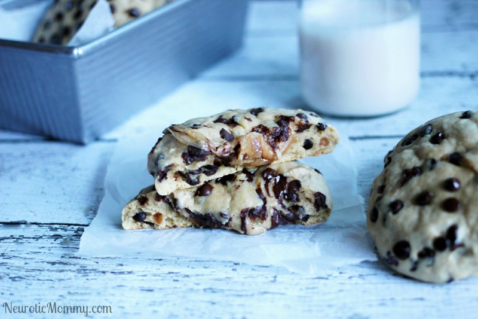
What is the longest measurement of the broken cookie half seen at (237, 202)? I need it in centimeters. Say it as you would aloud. nine centimetres
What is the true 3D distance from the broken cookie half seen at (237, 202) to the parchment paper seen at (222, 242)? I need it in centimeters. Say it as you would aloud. two centimetres
